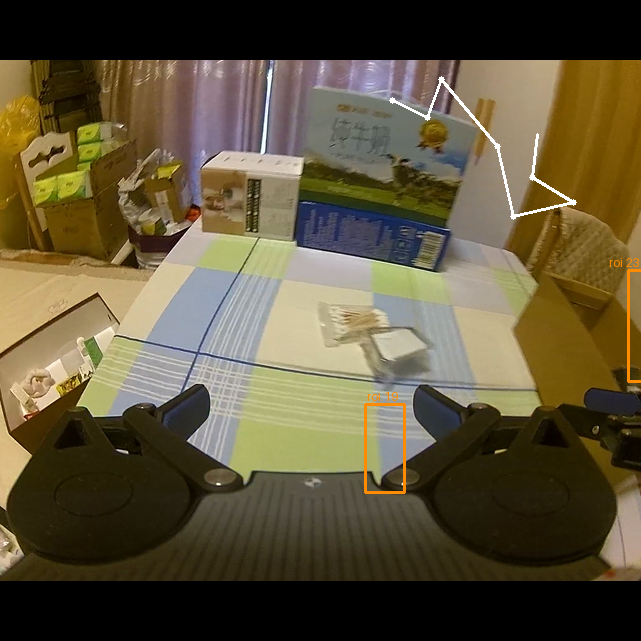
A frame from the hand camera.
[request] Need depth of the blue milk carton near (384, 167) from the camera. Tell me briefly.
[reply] About 0.460 metres from the camera.
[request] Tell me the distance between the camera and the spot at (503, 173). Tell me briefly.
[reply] Around 0.736 metres.
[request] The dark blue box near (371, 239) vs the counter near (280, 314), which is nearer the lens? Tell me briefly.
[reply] The counter, by the look of it.
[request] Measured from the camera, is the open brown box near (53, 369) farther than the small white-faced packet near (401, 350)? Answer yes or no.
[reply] yes
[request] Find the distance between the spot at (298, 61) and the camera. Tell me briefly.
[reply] Looks like 1.053 metres.
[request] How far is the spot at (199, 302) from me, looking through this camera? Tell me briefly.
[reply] About 0.426 metres.
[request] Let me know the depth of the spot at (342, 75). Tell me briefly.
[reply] Maybe 1.105 metres.
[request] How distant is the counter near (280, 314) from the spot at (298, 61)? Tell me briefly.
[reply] Roughly 1.313 metres in a straight line.
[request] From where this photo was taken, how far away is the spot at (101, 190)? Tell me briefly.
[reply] Somewhere near 0.810 metres.
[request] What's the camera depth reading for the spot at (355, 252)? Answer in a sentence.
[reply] The spot at (355, 252) sits about 0.566 metres away.
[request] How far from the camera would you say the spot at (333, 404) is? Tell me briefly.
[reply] Depth: 0.341 metres.
